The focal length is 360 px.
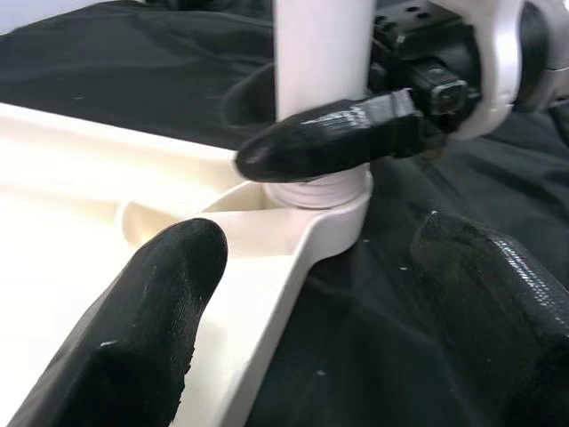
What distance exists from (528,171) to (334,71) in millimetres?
195

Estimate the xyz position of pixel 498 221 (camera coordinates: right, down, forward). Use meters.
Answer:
(0.130, 0.005, 0.220)

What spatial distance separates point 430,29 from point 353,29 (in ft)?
0.095

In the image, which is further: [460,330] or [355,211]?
[355,211]

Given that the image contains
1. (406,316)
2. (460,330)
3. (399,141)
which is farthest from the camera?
(406,316)

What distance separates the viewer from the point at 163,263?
70 millimetres

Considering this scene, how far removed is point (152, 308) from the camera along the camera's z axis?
0.201 ft

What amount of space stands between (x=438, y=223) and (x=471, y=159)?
0.668 ft

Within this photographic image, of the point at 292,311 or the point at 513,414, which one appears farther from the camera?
the point at 292,311

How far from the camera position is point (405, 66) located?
0.424 ft

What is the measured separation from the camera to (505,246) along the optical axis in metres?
0.070

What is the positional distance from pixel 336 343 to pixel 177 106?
0.246 m

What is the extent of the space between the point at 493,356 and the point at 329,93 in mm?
99

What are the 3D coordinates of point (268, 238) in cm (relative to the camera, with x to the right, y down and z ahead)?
(-0.9, 1.2, 17.5)

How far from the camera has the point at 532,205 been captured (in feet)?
0.749

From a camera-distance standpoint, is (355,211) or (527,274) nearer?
(527,274)

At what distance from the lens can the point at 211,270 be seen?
9.2 cm

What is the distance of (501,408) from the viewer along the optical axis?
0.066 meters

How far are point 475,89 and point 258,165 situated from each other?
0.288 ft

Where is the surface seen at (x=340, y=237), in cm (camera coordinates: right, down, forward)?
(2.7, 1.3, 18.5)

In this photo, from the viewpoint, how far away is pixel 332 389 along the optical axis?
5.67 inches

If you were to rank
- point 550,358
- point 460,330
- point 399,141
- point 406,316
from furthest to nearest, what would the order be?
point 406,316
point 399,141
point 460,330
point 550,358

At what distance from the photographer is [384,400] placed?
14.3cm
